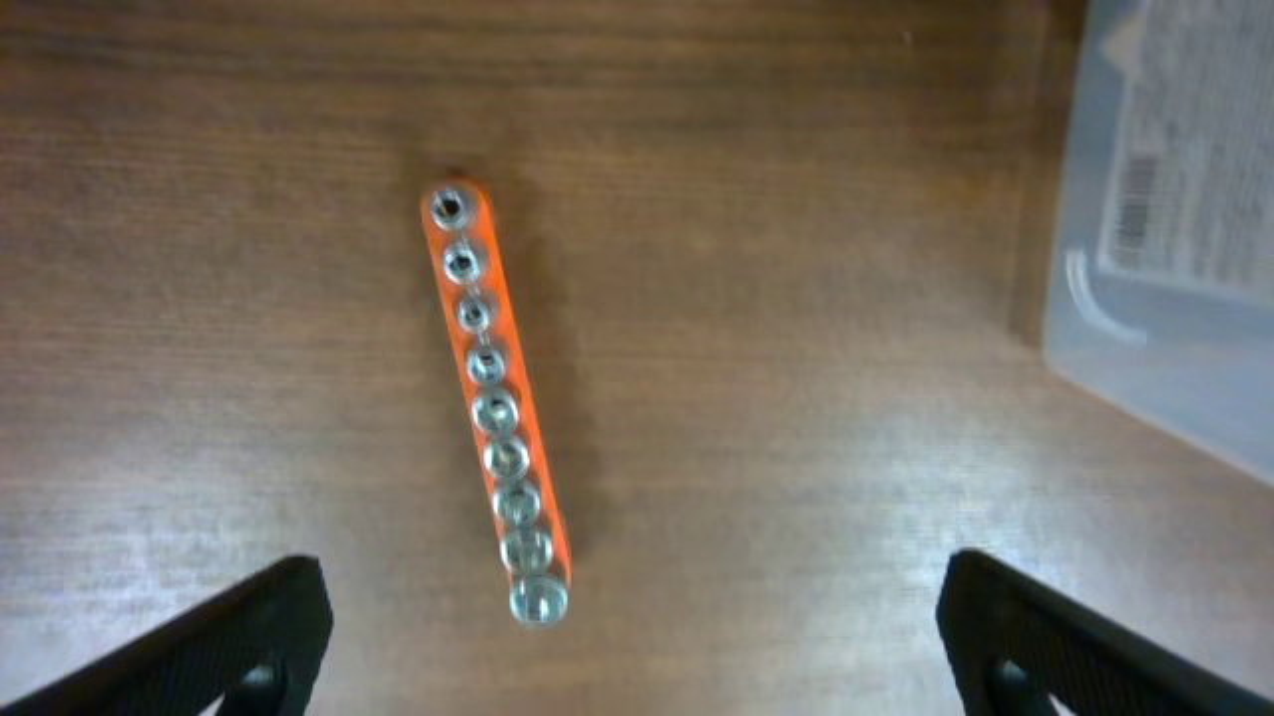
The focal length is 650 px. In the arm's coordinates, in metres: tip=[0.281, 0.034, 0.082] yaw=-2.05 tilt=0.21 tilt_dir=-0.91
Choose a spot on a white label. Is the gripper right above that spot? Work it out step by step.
White label: at (1187, 235)
Spot straight below the gripper: (607, 392)
Error right in the image ≈ 0.124 m
Error up in the image ≈ 0.048 m
Image right, in the arm's axes = (cos(yaw), sin(yaw)) = (cos(-2.05), sin(-2.05)) = (-0.461, -0.887)
Image up, in the arm's axes = (-sin(yaw), cos(yaw)) = (0.887, -0.461)
Move = error right × image right + error up × image up = 0.124 × (-0.461, -0.887) + 0.048 × (0.887, -0.461) = (-0.015, -0.132) m
Goal = tip + move = (0.281, 0.034) + (-0.015, -0.132) = (0.266, -0.098) m
Length of the move = √((-0.015)² + (-0.132)²) = 0.133 m
Lined up (within 0.02 m)? 0.133 ≥ 0.02, so no
